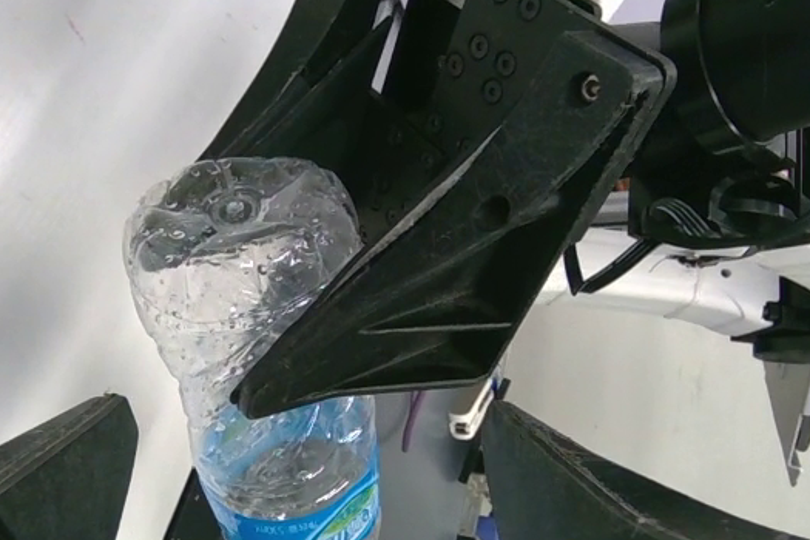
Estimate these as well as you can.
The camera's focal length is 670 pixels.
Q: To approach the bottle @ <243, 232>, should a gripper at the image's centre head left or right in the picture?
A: left
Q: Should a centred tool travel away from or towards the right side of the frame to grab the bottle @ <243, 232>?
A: away from
